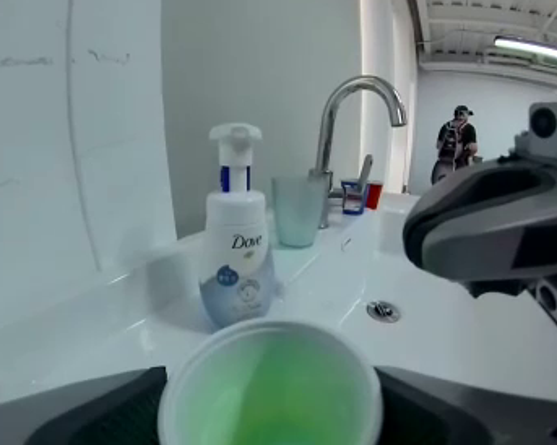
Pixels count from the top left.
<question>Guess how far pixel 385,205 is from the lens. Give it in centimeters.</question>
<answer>72.9 centimeters from the camera.</answer>
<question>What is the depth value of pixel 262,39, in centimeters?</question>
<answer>Roughly 59.1 centimeters.</answer>
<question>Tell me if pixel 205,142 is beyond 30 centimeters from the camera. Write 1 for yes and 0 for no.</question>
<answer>1</answer>
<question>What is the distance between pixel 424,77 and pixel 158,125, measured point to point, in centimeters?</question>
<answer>Close to 498.6 centimeters.</answer>
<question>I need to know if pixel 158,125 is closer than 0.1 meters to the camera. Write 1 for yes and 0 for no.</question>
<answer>0</answer>
